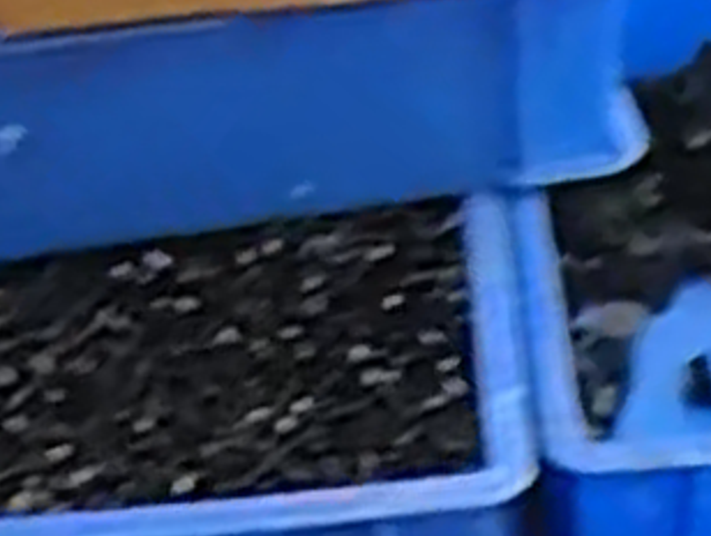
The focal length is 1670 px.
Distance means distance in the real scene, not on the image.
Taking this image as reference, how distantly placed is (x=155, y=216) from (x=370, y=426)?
0.330 ft

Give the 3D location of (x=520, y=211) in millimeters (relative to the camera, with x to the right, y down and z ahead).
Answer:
(52, -18, 523)

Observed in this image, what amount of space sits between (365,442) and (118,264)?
0.10 metres

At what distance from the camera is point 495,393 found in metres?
0.46

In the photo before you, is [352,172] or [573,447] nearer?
[573,447]

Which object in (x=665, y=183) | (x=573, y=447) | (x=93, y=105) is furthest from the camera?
(x=665, y=183)

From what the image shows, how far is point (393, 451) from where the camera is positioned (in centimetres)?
46.4

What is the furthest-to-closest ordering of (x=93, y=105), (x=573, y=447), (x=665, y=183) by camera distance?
1. (x=665, y=183)
2. (x=93, y=105)
3. (x=573, y=447)

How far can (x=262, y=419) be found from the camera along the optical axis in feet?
1.61

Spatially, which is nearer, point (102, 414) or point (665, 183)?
point (102, 414)

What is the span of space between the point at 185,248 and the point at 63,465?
0.264ft

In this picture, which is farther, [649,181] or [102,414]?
[649,181]

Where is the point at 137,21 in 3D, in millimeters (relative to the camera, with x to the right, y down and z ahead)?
(-60, -67, 465)

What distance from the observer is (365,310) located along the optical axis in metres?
0.52

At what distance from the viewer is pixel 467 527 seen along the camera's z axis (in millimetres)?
448

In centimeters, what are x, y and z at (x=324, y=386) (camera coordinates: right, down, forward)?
(-0.9, 3.6, 50.3)

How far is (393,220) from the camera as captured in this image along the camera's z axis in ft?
1.73

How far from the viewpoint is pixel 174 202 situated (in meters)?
0.52

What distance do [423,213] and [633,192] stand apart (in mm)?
128

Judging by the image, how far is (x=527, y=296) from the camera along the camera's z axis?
19.32 inches

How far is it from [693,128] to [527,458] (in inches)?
9.41

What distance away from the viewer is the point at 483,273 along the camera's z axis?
499 mm

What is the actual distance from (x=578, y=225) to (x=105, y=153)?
0.619 ft
